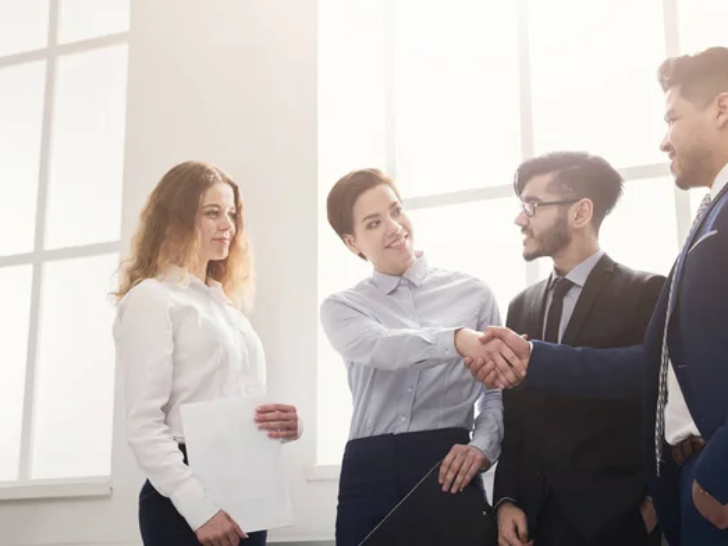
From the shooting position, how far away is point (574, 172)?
2314 millimetres

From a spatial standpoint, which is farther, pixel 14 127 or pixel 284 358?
pixel 14 127

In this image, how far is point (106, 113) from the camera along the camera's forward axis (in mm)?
3776

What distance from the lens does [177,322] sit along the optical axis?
222 centimetres

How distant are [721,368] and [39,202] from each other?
2.86 metres

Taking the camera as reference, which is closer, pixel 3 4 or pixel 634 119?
pixel 634 119

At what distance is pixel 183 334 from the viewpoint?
7.28 ft

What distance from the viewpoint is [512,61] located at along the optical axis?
3.19 metres

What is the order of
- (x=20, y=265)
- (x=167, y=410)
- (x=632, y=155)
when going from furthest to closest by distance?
(x=20, y=265), (x=632, y=155), (x=167, y=410)

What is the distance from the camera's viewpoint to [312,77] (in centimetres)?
317

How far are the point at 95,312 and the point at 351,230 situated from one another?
1.46m

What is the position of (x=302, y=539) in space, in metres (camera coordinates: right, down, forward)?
(-0.18, 0.78, 2.84)

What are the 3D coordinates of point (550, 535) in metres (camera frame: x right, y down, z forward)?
(0.38, 0.54, 1.99)

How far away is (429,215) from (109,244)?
1.22m

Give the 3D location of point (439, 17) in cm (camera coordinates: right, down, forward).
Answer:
(26, -87, 332)

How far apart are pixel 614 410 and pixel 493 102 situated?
1454 mm

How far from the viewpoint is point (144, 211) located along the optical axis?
2.42 metres

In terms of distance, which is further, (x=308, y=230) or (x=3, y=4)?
(x=3, y=4)

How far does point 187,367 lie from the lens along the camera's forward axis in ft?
7.26

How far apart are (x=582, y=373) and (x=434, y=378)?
42 centimetres

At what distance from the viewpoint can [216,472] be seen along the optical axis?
6.94 ft

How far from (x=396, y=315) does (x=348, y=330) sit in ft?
0.45

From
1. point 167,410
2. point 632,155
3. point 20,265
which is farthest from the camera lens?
point 20,265
